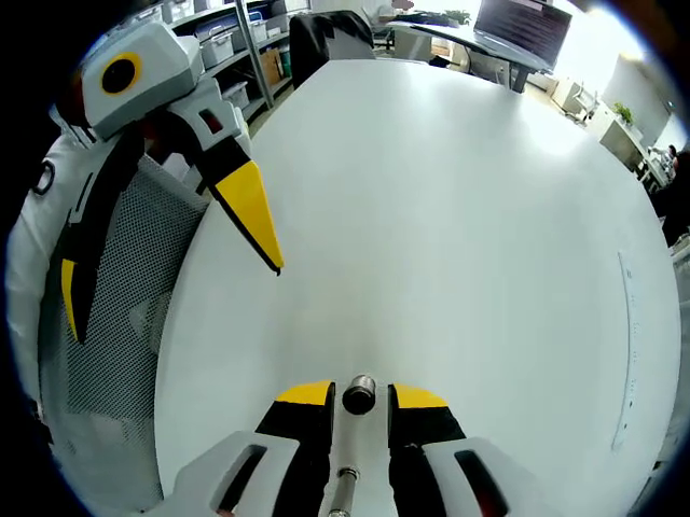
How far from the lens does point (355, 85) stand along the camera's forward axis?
0.297 meters

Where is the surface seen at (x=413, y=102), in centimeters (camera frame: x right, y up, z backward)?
(8.8, 26.5, -26.7)

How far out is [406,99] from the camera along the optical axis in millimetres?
271

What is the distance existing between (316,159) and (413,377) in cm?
23.0

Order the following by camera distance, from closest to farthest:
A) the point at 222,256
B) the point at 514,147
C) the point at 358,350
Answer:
the point at 358,350 → the point at 222,256 → the point at 514,147

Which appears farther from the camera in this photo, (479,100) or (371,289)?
(479,100)

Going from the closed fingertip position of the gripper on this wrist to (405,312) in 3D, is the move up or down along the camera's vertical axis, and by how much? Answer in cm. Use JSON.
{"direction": "up", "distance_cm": 3.5}

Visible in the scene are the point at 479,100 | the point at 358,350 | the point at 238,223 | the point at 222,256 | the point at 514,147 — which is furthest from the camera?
the point at 479,100

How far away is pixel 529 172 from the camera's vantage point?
212 mm

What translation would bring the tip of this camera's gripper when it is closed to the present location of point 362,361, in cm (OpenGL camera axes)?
(0.1, 0.1, -3.0)

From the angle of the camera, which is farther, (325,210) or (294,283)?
(325,210)

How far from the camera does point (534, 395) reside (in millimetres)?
131

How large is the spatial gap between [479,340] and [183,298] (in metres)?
0.267

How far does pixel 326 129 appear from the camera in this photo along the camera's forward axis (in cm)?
24.6

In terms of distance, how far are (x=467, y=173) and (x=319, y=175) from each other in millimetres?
159

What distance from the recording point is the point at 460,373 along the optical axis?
5.77 inches

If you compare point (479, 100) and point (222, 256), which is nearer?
point (222, 256)

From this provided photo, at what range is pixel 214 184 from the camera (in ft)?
0.255

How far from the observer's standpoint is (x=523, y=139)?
0.784 feet

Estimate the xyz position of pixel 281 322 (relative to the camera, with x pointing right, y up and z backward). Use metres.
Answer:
(-0.057, -0.036, -0.167)

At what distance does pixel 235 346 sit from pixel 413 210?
7.58 inches

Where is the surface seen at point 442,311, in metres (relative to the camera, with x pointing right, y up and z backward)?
(0.066, -0.027, -0.164)

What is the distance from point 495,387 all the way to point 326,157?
0.273 m

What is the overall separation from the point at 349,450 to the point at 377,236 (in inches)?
6.75

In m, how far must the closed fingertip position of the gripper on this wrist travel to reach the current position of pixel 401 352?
0.042

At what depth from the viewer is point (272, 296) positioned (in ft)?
0.574

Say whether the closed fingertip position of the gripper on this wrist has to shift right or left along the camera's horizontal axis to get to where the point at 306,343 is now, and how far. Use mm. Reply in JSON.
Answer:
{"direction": "left", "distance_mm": 40}
